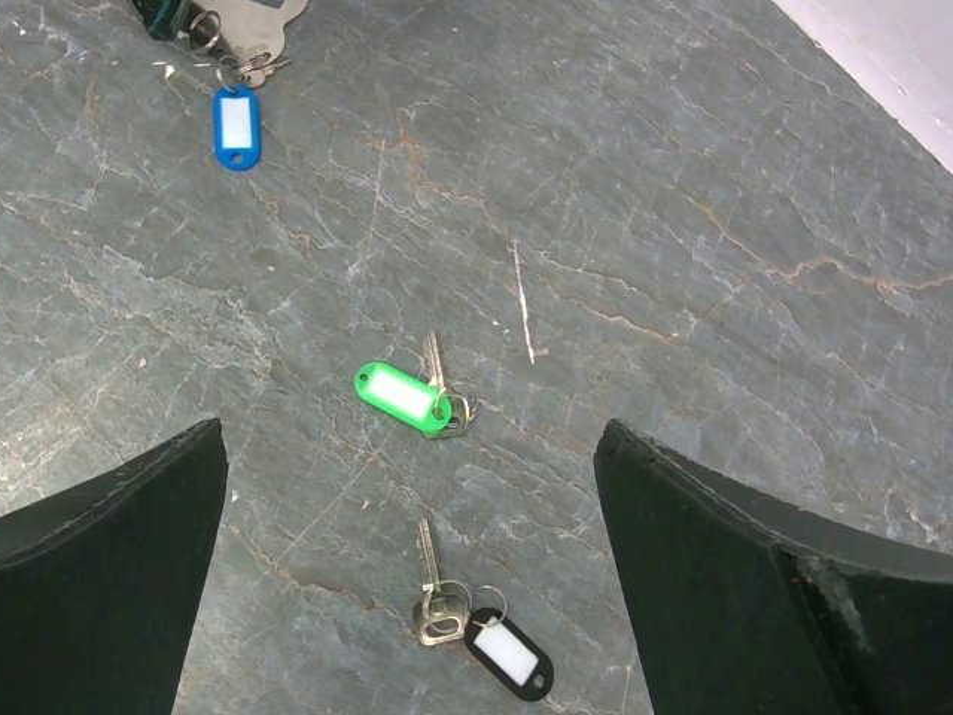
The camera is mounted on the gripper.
Input: Sorting detections by x descending, would the blue-tagged key at <237, 125> come after or before an object sitting exactly at the image centre?
Output: after
Input: After a vertical flip (top swapped with bottom), which half of the image would the blue-tagged key at <237, 125> be in, left or right?
Output: left
Input: Scanning this photo from top to bottom, which do you reach first, the black-tagged key at <510, 654> or the blue-tagged key at <237, 125>?
Output: the blue-tagged key
Input: Would a sideways shift to the camera's right take the gripper away from or toward the black-tagged key at <510, 654>?
Output: toward
